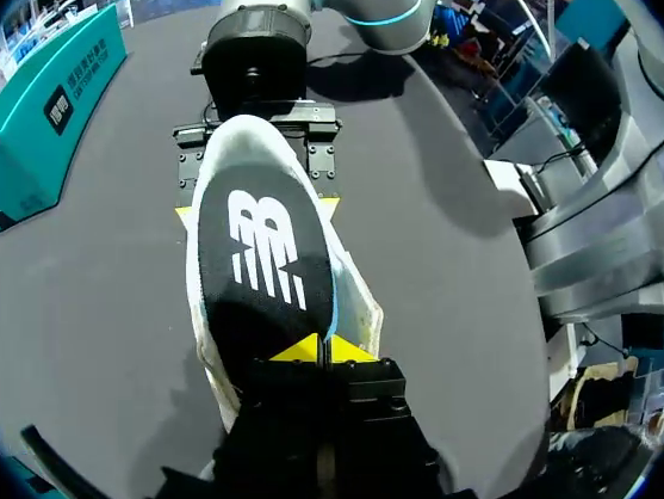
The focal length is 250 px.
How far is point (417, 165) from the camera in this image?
289 mm

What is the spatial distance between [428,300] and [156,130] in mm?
365

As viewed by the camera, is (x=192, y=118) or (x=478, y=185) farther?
(x=478, y=185)

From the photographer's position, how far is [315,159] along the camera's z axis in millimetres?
183

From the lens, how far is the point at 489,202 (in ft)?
0.986

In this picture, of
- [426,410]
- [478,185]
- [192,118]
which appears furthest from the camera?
[478,185]

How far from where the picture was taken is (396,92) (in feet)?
1.112

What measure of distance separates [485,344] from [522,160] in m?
0.987

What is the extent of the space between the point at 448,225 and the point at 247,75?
25.0 centimetres

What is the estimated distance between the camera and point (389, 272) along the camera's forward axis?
233 mm

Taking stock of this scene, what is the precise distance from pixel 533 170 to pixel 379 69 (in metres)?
0.836

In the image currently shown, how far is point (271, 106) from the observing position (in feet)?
0.536

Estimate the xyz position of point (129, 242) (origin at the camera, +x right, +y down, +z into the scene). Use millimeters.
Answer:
(-194, -5, 185)

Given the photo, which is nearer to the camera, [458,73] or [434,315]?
[434,315]

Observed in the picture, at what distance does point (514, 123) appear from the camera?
5.026ft

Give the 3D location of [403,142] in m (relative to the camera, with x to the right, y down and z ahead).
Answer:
(0.093, -0.138, 0.298)

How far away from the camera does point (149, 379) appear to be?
0.499 ft

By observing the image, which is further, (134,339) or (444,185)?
(444,185)

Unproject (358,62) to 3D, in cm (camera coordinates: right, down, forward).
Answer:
(4.4, -32.5, 35.1)

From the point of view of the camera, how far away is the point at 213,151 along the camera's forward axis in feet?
0.372

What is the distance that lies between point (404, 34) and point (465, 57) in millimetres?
3394

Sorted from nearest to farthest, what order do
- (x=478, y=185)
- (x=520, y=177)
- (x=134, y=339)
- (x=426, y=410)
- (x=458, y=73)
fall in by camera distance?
(x=134, y=339) → (x=426, y=410) → (x=478, y=185) → (x=520, y=177) → (x=458, y=73)

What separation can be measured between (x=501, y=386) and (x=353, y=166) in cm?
31.1
